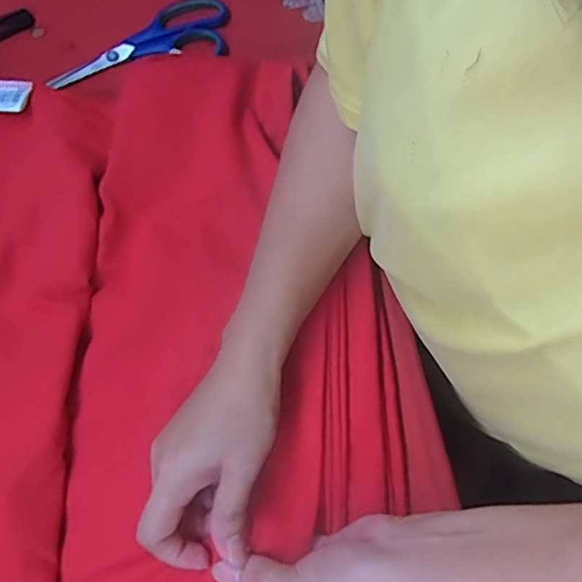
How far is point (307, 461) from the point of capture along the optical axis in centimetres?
38.0

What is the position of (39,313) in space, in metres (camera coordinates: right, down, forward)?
(-0.170, 0.015, 0.413)

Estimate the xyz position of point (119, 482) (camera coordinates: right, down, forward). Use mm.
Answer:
(-109, 123, 391)

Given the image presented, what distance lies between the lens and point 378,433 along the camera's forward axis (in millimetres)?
392

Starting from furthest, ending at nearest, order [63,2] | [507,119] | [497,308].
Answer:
[63,2], [497,308], [507,119]

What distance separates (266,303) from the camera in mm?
372

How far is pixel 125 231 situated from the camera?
0.429 metres

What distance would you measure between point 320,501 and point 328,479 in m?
0.014

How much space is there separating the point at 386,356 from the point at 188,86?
0.834 feet

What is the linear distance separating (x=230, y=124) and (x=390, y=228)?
20.4 centimetres

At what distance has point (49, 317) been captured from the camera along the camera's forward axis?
1.353ft

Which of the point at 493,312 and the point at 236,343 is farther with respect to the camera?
the point at 236,343

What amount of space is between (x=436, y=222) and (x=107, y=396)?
26.2 centimetres

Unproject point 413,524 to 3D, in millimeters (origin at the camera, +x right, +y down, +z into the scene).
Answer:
(68, 129, 319)

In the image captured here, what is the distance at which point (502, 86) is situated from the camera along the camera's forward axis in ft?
0.629

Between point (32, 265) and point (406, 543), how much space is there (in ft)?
1.022

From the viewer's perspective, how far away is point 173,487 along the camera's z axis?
33.1cm

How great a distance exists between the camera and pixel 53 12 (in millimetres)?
561

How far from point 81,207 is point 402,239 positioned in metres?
0.261

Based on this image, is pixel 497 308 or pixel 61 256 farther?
pixel 61 256

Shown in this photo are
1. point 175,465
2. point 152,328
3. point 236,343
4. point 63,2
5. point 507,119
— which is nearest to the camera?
point 507,119

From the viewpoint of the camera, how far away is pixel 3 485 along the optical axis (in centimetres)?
37.7

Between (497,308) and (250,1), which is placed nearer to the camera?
(497,308)
